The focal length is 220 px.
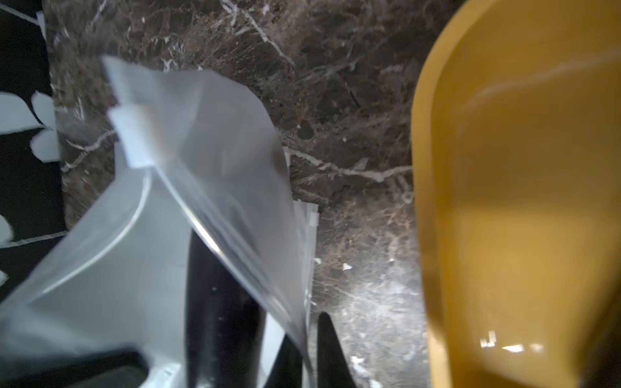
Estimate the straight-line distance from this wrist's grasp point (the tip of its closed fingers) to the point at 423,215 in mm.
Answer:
68

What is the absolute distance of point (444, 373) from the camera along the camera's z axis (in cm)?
9.9

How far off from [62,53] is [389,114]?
0.614m

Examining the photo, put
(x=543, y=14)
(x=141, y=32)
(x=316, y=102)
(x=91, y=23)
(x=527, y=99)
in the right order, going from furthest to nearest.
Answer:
(x=91, y=23) → (x=141, y=32) → (x=316, y=102) → (x=527, y=99) → (x=543, y=14)

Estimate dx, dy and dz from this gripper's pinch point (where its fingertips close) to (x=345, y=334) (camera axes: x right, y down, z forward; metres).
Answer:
(0.034, 0.063, 0.100)

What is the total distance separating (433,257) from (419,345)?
0.370ft

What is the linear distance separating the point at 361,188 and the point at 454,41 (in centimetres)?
10.6

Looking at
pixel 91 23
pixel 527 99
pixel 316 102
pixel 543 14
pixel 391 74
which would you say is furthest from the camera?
pixel 91 23

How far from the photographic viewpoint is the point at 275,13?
20.2 cm

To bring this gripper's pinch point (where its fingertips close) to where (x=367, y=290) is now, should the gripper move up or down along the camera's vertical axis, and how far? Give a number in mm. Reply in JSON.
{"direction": "down", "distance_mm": 21}

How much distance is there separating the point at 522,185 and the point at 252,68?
0.235 metres

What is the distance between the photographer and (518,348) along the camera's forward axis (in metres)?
0.139

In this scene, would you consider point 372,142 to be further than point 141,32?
No

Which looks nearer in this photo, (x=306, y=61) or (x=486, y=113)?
(x=486, y=113)

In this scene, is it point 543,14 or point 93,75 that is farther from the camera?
point 93,75

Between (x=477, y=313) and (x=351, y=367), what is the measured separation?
112 millimetres

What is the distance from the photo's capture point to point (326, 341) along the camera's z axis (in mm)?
75

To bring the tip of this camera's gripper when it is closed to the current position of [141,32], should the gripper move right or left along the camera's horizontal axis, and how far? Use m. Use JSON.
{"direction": "left", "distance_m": 0.226}

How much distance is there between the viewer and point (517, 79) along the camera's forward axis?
127mm

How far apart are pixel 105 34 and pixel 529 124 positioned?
0.533m

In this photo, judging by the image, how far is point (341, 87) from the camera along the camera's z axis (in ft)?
0.592

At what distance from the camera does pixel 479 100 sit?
13.6 centimetres

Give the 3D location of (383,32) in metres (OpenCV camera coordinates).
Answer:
(0.057, -0.117, 0.163)

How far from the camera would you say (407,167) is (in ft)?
0.533

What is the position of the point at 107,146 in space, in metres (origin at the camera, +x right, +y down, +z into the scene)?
(-0.333, -0.082, 0.363)

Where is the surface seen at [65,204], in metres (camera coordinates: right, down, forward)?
(-0.518, 0.010, 0.465)

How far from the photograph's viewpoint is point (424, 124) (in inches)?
3.69
